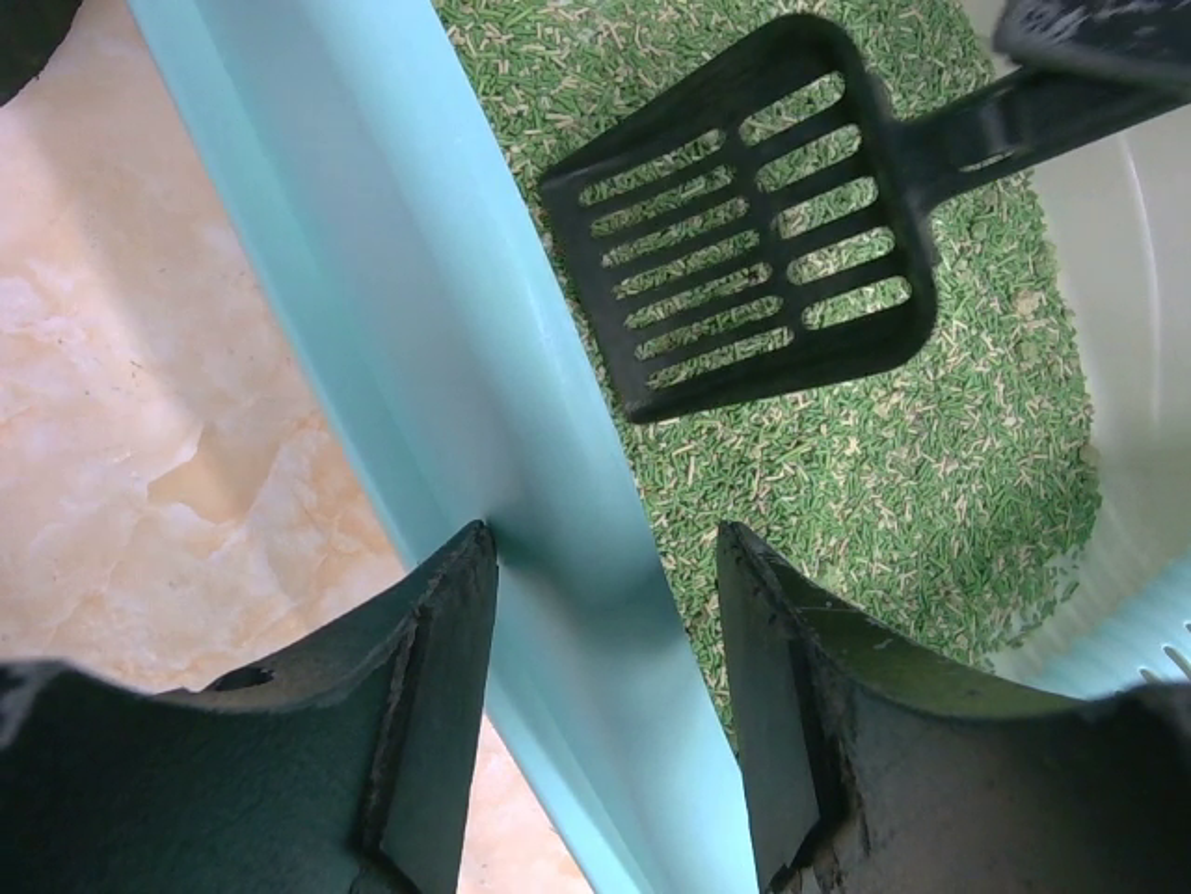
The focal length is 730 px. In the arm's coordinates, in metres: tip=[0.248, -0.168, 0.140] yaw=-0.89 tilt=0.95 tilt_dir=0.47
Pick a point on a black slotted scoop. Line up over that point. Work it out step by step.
Black slotted scoop: at (741, 231)
Spot straight below the gripper: (609, 541)
Gap right in the picture ≈ 0.062 m
Gap up in the picture ≈ 0.093 m
Picture right, in the arm's axes = (cos(yaw), sin(yaw)) = (cos(-0.89), sin(-0.89)) = (0.629, -0.777)
Picture up, in the arm's axes = (-sin(yaw), cos(yaw)) = (0.777, 0.629)
Move = gap right · picture right + gap up · picture up = 0.062 · (0.629, -0.777) + 0.093 · (0.777, 0.629) = (0.111, 0.010) m
Goal = tip + move = (0.248, -0.168) + (0.111, 0.010) = (0.359, -0.158) m
Length of the move = √(0.111² + 0.010²) = 0.111 m
Lined up before the move (within 0.02 m)? 0.111 ≥ 0.02, so no
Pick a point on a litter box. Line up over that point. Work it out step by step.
Litter box: at (332, 116)
Spot straight below the gripper: (609, 541)
Gap right in the picture ≈ -0.053 m
Gap up in the picture ≈ 0.071 m
Picture right, in the arm's axes = (cos(yaw), sin(yaw)) = (cos(-0.89), sin(-0.89)) = (0.629, -0.777)
Picture up, in the arm's axes = (-sin(yaw), cos(yaw)) = (0.777, 0.629)
Move = gap right · picture right + gap up · picture up = -0.053 · (0.629, -0.777) + 0.071 · (0.777, 0.629) = (0.022, 0.086) m
Goal = tip + move = (0.248, -0.168) + (0.022, 0.086) = (0.270, -0.082) m
Length of the move = √(0.022² + 0.086²) = 0.089 m
Lined up before the move (within 0.02 m)? 0.089 ≥ 0.02, so no
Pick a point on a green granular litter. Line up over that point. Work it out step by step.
Green granular litter: at (927, 488)
Spot straight below the gripper: (609, 541)
Gap right in the picture ≈ 0.178 m
Gap up in the picture ≈ 0.009 m
Picture right, in the arm's axes = (cos(yaw), sin(yaw)) = (cos(-0.89), sin(-0.89)) = (0.629, -0.777)
Picture up, in the arm's axes = (-sin(yaw), cos(yaw)) = (0.777, 0.629)
Move = gap right · picture right + gap up · picture up = 0.178 · (0.629, -0.777) + 0.009 · (0.777, 0.629) = (0.119, -0.133) m
Goal = tip + move = (0.248, -0.168) + (0.119, -0.133) = (0.367, -0.301) m
Length of the move = √(0.119² + (-0.133)²) = 0.178 m
Lined up before the move (within 0.02 m)? 0.178 ≥ 0.02, so no
